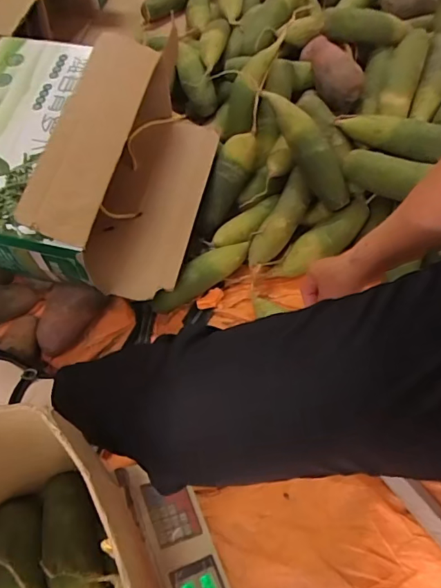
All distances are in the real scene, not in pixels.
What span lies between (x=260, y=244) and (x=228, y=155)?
0.622ft

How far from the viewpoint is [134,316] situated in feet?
2.516

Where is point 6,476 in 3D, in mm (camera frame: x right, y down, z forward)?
(-211, 179, 443)

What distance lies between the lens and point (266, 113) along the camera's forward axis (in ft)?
2.902

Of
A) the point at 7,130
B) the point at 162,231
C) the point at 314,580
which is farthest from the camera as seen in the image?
the point at 162,231

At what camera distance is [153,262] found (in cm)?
73.2

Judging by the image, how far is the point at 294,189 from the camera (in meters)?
0.783

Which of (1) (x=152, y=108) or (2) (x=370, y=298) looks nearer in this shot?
(2) (x=370, y=298)

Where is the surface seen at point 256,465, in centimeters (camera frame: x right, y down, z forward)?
(2.4, 11.7, 31.3)

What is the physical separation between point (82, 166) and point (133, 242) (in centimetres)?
15.8

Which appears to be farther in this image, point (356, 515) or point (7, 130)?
point (7, 130)

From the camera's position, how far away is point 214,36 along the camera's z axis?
0.922 meters

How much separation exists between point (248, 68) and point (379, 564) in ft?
2.633

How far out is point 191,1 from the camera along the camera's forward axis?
1158 millimetres

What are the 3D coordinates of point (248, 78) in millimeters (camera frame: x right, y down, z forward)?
(48, -381, 835)

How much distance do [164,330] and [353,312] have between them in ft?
1.543

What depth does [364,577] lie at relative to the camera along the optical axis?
0.552m

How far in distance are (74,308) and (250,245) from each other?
0.978ft

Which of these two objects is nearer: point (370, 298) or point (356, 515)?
point (370, 298)

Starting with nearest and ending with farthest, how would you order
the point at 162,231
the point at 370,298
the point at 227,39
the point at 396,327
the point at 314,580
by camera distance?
the point at 396,327
the point at 370,298
the point at 314,580
the point at 162,231
the point at 227,39

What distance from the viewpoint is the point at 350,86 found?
0.826 metres

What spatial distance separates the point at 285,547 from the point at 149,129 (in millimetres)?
696

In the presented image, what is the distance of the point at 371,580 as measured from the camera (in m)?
0.552
